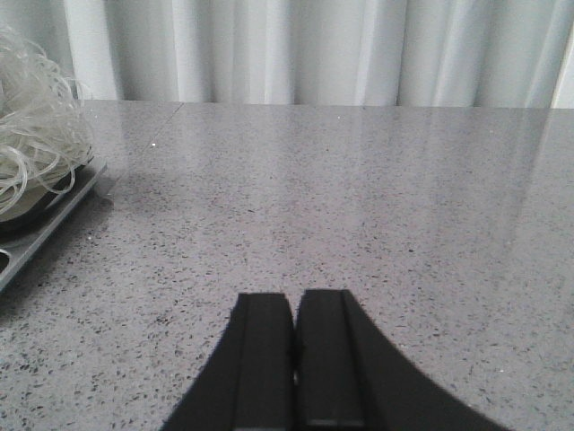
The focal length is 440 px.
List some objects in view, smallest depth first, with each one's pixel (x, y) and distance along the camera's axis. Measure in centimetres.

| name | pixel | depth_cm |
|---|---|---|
| gray metal tray | [15, 251] | 25.7 |
| white string bundle | [45, 136] | 30.2 |
| white curtain | [498, 53] | 66.5 |

